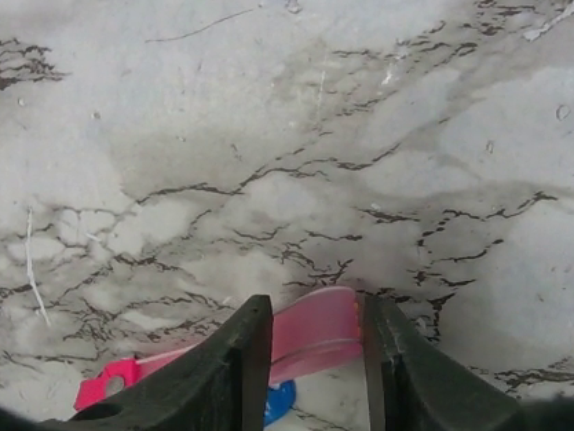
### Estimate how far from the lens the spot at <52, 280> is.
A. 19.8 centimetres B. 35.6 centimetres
A

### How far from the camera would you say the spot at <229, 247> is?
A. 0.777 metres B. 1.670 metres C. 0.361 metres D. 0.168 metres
D

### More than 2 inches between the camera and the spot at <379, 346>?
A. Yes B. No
A

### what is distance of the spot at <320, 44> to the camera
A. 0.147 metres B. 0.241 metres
A

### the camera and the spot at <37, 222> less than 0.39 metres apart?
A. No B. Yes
B

